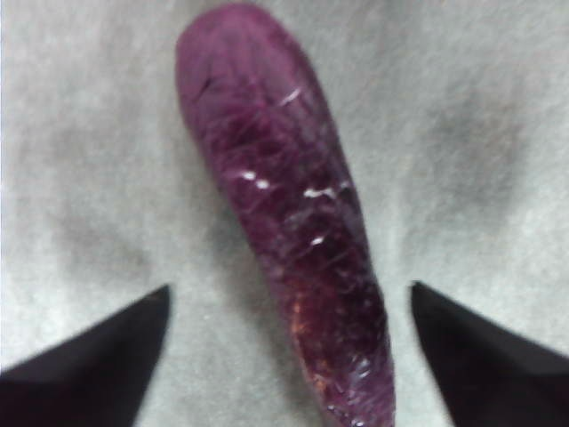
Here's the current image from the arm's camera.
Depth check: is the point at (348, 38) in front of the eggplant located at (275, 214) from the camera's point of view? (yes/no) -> no
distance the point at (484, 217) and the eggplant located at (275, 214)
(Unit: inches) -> 3.5 inches
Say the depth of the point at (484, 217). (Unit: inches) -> The point at (484, 217) sits about 6.0 inches away.
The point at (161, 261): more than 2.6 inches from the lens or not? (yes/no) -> yes
